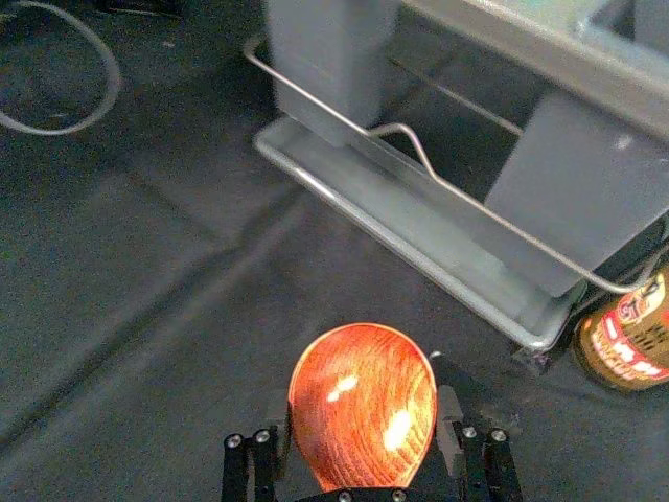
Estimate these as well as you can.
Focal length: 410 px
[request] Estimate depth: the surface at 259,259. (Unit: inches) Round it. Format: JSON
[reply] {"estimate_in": 10}
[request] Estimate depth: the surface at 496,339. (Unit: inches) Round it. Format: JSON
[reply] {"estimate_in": 10}
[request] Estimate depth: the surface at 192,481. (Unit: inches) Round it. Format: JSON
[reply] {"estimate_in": 8}
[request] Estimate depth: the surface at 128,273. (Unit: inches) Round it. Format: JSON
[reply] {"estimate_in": 10}
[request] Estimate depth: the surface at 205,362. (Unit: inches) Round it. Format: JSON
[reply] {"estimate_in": 9}
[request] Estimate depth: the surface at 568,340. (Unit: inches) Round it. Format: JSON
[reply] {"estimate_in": 10}
